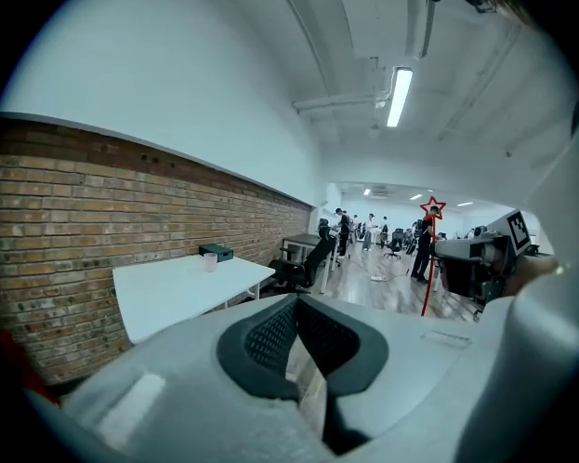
Q: Point to the cup, then give the depth in meters. Format: JSON
A: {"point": [210, 262], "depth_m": 0.7}
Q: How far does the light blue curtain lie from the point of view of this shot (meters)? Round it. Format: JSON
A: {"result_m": null}
